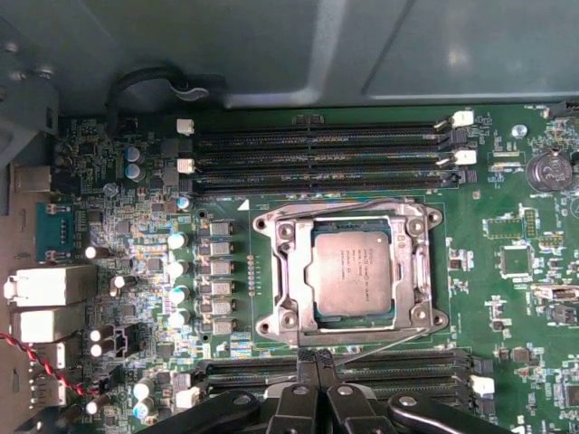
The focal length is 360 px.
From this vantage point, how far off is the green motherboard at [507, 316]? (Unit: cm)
roughly 19.5 centimeters
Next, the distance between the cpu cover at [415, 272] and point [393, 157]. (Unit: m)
roughly 0.063 meters
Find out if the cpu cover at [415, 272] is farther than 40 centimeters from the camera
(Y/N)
N
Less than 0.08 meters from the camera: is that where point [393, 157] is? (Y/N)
N
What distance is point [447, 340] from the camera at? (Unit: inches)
roughly 7.6 inches
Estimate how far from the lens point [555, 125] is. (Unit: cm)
roughly 20.1 centimeters
